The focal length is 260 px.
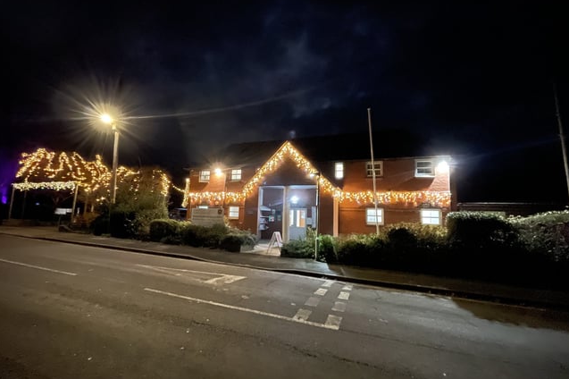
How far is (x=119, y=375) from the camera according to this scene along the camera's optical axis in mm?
3130

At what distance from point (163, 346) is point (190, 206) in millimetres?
19751

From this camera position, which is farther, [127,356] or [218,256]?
[218,256]

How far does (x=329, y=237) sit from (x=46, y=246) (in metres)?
14.1

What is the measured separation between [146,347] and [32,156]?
30368mm

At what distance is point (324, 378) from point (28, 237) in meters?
21.2

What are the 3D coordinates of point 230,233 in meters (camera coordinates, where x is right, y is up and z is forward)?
(-3.00, -2.43, 14.36)

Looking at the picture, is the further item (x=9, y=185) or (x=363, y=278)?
(x=9, y=185)

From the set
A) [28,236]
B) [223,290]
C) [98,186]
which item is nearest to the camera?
[223,290]

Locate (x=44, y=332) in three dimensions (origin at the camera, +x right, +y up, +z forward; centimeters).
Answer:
(-383, -229, 412)

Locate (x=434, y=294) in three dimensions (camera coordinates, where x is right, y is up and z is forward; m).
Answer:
(4.49, -3.14, 7.94)

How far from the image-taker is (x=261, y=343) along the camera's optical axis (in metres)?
4.14

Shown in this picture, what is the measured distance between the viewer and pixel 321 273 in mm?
9552

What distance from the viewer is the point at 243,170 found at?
70.0 ft

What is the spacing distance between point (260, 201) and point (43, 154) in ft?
72.5

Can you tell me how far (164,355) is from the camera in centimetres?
364

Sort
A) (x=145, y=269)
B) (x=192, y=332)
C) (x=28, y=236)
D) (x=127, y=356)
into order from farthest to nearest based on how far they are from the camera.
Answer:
1. (x=28, y=236)
2. (x=145, y=269)
3. (x=192, y=332)
4. (x=127, y=356)

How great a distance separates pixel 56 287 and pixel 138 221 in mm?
11613

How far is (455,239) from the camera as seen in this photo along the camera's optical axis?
33.5 feet

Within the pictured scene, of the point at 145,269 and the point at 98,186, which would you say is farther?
the point at 98,186

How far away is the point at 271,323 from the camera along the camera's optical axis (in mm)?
4988

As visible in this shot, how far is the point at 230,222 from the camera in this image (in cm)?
2014

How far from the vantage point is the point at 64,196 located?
2832cm
